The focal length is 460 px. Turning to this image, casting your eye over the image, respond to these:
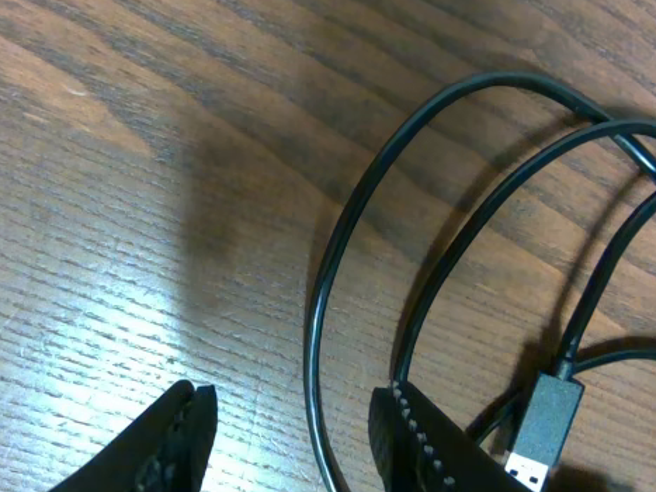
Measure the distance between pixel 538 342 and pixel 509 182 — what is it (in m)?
0.05

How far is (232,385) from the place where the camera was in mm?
135

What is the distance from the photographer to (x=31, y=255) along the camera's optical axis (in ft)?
0.39

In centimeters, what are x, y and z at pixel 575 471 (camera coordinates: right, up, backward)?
(8.4, -7.7, -16.1)

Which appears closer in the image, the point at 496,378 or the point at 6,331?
the point at 6,331

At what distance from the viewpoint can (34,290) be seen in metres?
0.12

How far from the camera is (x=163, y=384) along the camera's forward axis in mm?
131

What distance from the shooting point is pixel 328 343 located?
0.14 meters

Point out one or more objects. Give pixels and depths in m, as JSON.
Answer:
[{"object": "USB plug", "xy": [541, 432], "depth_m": 0.146}]

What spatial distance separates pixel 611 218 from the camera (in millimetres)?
150

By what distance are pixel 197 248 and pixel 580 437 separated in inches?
5.60

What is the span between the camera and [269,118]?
0.13m

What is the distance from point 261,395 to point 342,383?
0.081ft

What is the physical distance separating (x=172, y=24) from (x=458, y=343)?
12.5cm

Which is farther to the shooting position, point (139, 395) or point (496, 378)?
point (496, 378)

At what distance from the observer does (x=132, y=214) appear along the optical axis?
122 millimetres

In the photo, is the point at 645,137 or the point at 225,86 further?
the point at 645,137

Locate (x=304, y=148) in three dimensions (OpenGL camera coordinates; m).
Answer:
(-0.007, 0.028, -0.129)
